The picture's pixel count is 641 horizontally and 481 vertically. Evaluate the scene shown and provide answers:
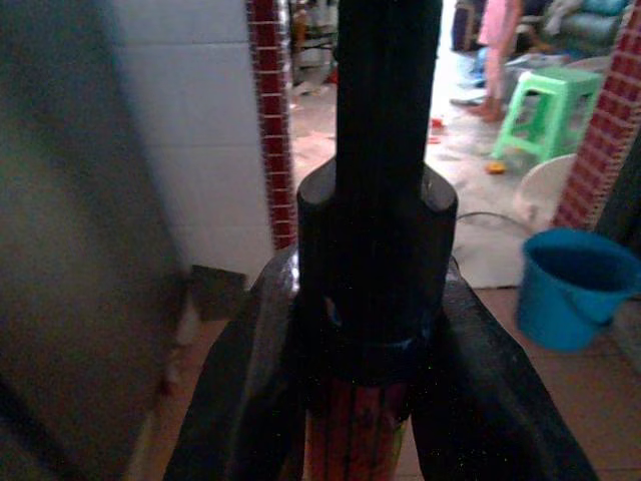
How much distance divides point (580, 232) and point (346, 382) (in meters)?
1.244

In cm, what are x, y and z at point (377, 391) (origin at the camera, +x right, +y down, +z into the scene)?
(0.9, 2.6, 6.8)

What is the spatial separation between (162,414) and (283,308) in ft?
3.368

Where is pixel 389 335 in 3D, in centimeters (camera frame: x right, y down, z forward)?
(1.0, 1.5, 6.2)

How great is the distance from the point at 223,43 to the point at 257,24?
0.283 feet

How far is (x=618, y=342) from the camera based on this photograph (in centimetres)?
109.0

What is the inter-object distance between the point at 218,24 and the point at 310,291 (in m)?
0.961

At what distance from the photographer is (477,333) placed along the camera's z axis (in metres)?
0.062

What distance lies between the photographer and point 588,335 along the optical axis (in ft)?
3.313

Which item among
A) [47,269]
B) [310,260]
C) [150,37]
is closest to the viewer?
[310,260]

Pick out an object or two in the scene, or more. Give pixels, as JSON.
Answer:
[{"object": "green plastic stool", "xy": [545, 111]}]

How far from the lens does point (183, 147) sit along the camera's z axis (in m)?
1.014

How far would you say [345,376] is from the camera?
0.068 m

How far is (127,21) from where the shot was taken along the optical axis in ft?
2.849

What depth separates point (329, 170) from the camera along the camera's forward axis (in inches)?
2.50

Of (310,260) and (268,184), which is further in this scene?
(268,184)

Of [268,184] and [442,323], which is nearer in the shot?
[442,323]

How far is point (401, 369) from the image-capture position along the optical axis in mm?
66
